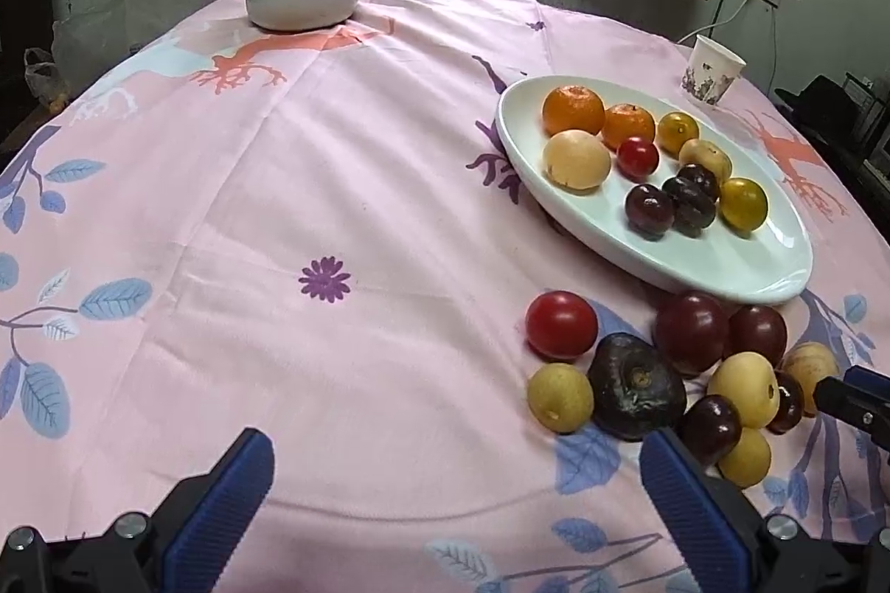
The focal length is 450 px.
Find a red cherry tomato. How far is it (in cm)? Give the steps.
Pixel: (559, 321)
Opposite edges: (525, 325), (598, 325)
Span in the image = 598 - 525 = 73 px
Actual span ~ 3.3 cm
Distance from the camera = focal length * actual span / span in the image = 450 * 3.3 / 73 = 20.3 cm
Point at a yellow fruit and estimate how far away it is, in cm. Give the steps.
Pixel: (559, 391)
Opposite edges: (538, 420), (584, 374)
Span in the image = sqrt((584 - 538)**2 + (420 - 374)**2) = 65 px
Actual span ~ 2.6 cm
Distance from the camera = focal length * actual span / span in the image = 450 * 2.6 / 65 = 18.0 cm
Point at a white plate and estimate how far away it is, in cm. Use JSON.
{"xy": [768, 264], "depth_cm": 27.3}
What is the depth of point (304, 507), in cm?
14.4
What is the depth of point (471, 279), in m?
0.227
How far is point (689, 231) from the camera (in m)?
0.281
